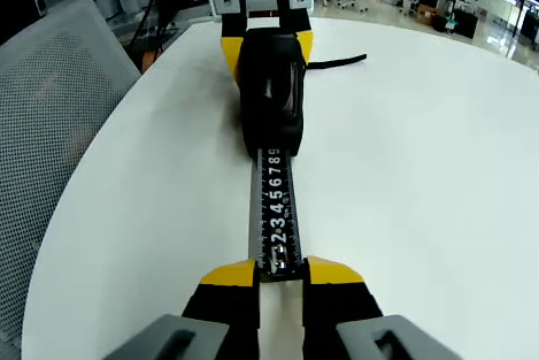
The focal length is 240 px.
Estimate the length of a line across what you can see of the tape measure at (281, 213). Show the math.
Real span ≈ 2.1 cm
Edges: (259, 215), (295, 212)
Span in pixels = √((295 − 259)² + (215 − 212)²) = 36 px
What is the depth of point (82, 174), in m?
0.171
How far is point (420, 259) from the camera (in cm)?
12.9
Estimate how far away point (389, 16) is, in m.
3.505
